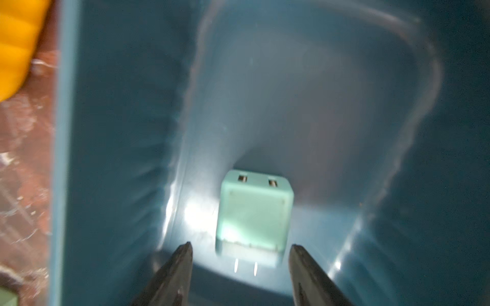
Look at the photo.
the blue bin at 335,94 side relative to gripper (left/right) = right
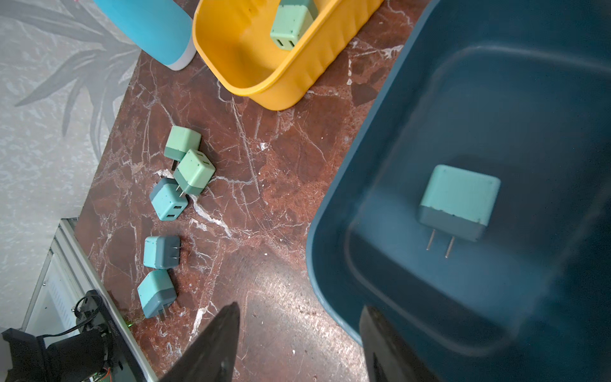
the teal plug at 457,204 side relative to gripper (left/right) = right
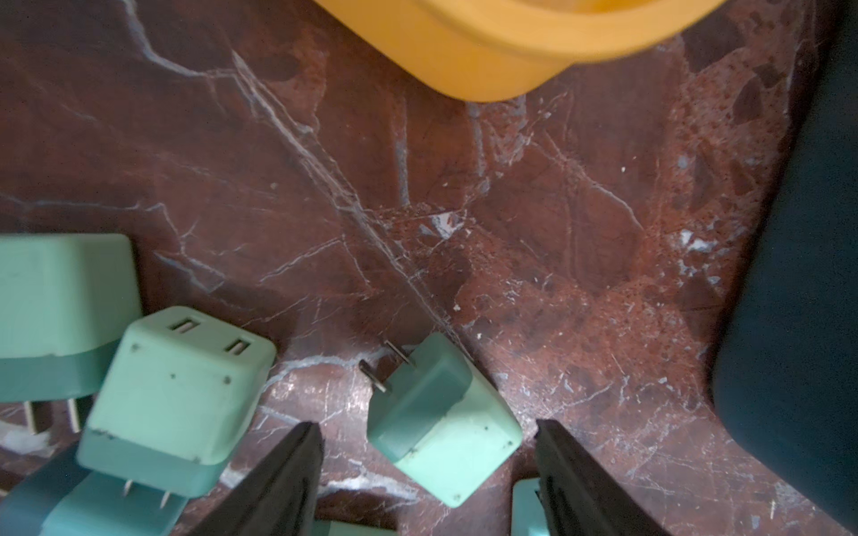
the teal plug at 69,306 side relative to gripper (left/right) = left
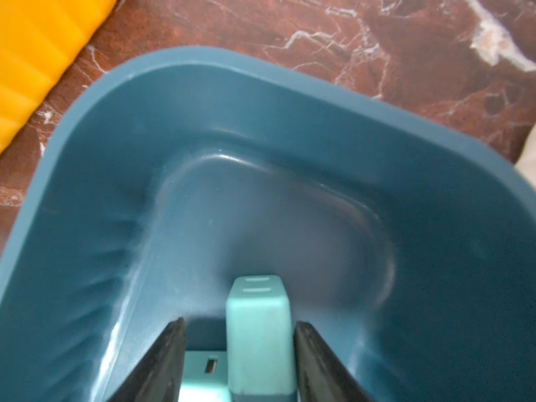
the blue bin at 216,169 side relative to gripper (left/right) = left
